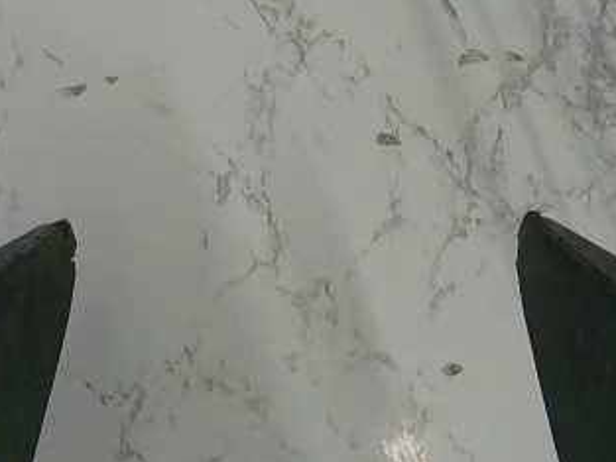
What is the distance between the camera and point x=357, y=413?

28.2 cm.

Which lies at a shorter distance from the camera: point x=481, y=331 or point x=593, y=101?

It's point x=481, y=331.

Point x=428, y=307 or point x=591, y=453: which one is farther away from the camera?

It would be point x=428, y=307.

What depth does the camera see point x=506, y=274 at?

Maybe 31.4 cm.

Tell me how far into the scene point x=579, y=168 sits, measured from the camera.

The depth is 33.8 cm.

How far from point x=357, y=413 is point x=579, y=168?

Approximately 14.8 cm.

